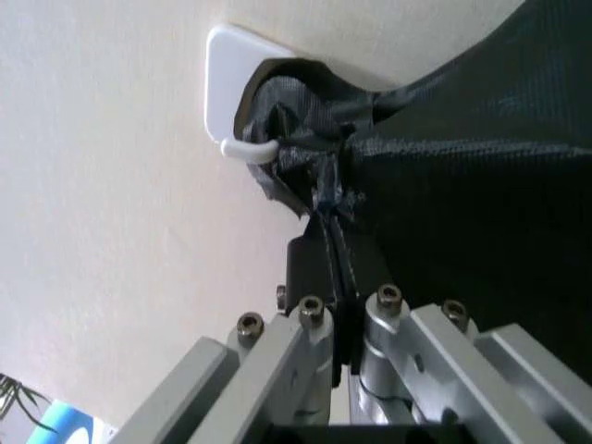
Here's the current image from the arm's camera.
Give the depth of the spot at (154, 220) relative to the camera. Report lengths in cm. Leave out the unit. 23.1
Give the depth of the spot at (187, 90) relative to the camera. Report lengths in cm. Leave out the unit. 17.2
Give the depth of the spot at (132, 101) relative to the camera. Report lengths in cm. Leave out the unit. 18.5
Give the depth of the spot at (194, 149) relative to the camera. Report lengths in cm. Leave out the unit. 19.0
